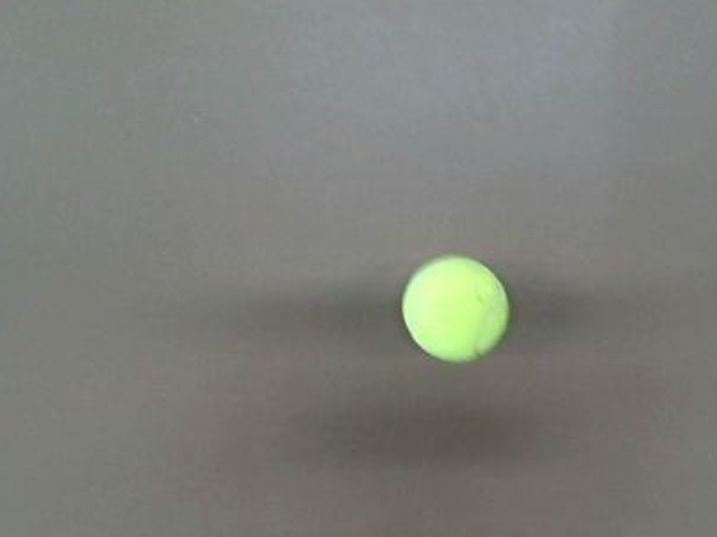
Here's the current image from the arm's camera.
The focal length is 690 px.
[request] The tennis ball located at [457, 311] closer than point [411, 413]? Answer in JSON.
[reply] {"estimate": true}
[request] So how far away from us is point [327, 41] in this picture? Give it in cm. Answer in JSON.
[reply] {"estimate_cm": 44.6}
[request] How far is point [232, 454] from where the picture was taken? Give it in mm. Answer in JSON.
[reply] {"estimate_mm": 502}
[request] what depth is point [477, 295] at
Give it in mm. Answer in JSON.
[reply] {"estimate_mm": 411}
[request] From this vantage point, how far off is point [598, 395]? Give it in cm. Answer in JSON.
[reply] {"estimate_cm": 46.4}
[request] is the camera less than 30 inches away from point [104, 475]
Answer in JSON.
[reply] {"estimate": true}
